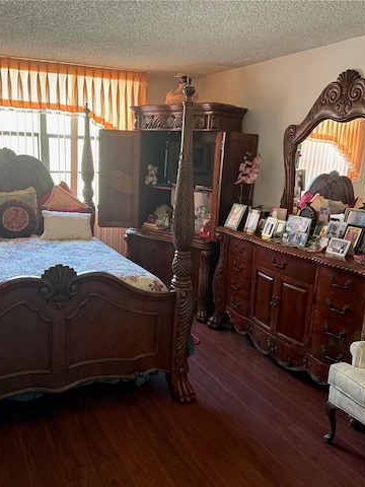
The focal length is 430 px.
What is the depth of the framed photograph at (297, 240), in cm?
325.8
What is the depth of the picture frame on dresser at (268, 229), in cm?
353.5
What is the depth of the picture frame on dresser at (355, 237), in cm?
292.0
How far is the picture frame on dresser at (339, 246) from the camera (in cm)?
290.8
